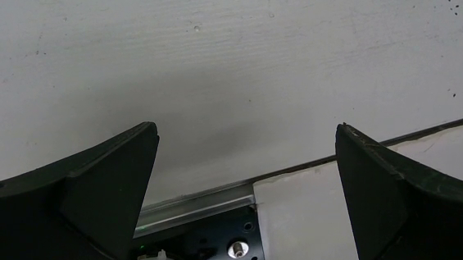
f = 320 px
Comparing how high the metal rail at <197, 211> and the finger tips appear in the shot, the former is lower.
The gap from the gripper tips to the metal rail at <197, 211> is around 153 mm.
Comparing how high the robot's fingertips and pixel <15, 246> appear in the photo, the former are higher.
